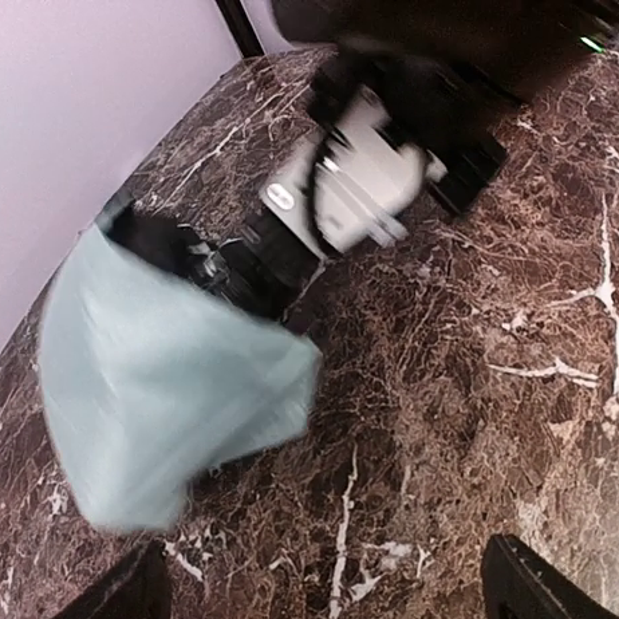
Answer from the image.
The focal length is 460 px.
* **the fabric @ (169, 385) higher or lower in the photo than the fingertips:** higher
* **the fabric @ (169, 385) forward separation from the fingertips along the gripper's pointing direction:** 9.5cm
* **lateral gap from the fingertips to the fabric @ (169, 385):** left: 6.5cm
